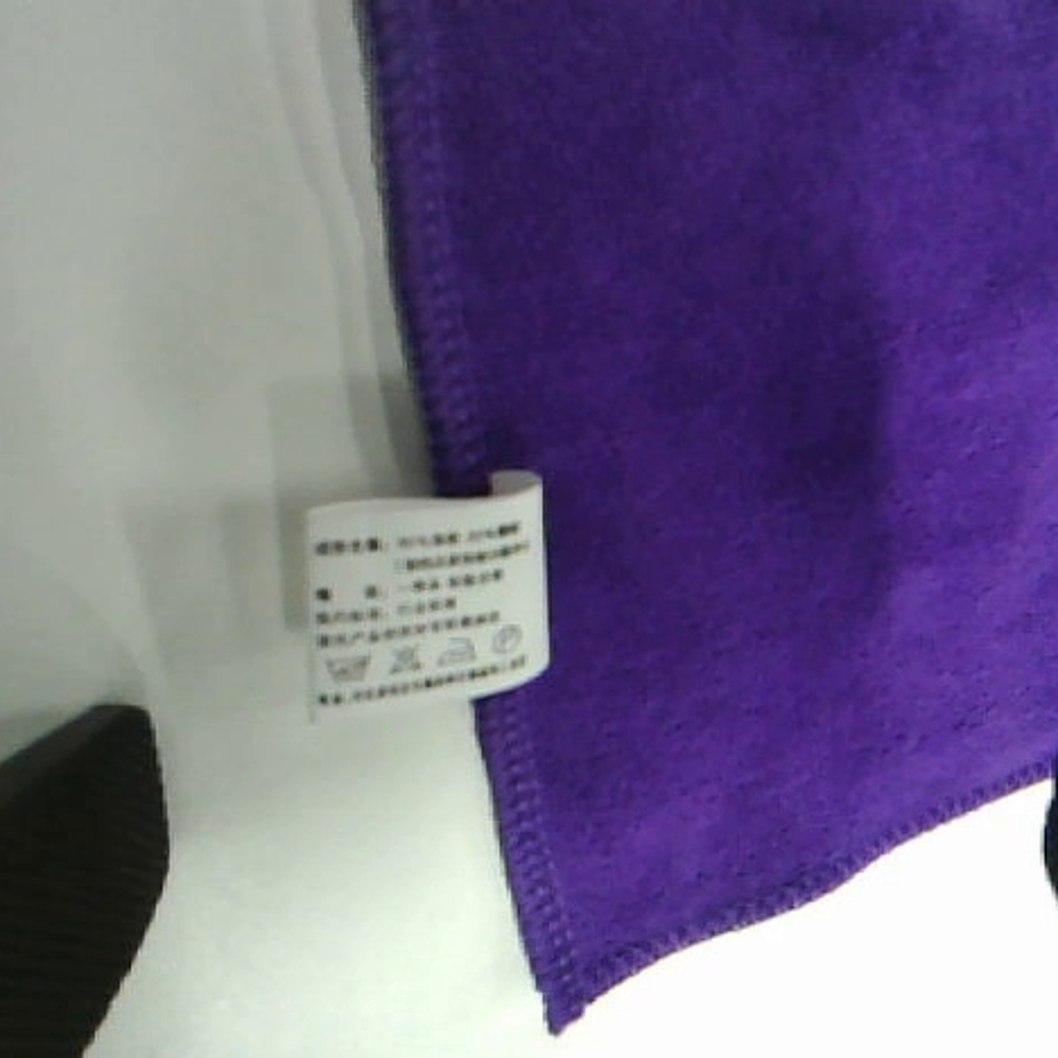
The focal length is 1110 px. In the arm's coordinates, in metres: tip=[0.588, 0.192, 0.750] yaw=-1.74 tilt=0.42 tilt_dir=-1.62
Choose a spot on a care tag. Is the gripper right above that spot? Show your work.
Care tag: pixel (426, 597)
Where the gripper would land: (532, 695)
Offset right in the image ~ -0.017 m
Offset up in the image ~ 0.019 m
Image right, in the arm's axes = (cos(yaw), sin(yaw)) = (cos(-1.74), sin(-1.74)) = (-0.168, -0.986)
Image up, in the arm's axes = (-sin(yaw), cos(yaw)) = (0.986, -0.168)
Move = offset right * image right + offset up * image up = -0.017 * (-0.168, -0.986) + 0.019 * (0.986, -0.168) = (0.022, 0.014) m
Target = tip + move = (0.588, 0.192) + (0.022, 0.014) = (0.610, 0.206) m
Length of the move = sqrt(0.022**2 + 0.014**2) = 0.026 m
Lined up (within 0.02 m)? 0.026 >= 0.02, so no
